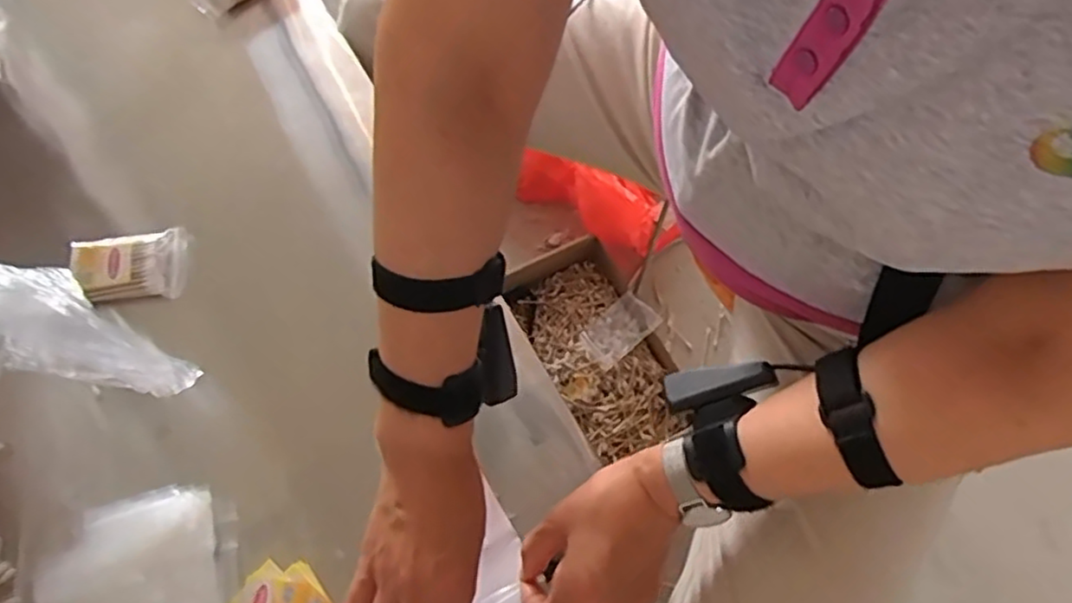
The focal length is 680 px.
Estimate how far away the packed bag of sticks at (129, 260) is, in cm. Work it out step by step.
Endpoints: (69, 268), (188, 262)
Real size ~ 10.1 cm
Size in pixels = sqrt((188 - 69)**2 + (268 - 262)**2) = 119 px
Distance from the camera = focal length * real size / size in pixels = 680 * 10.1 / 119 = 57.7 cm
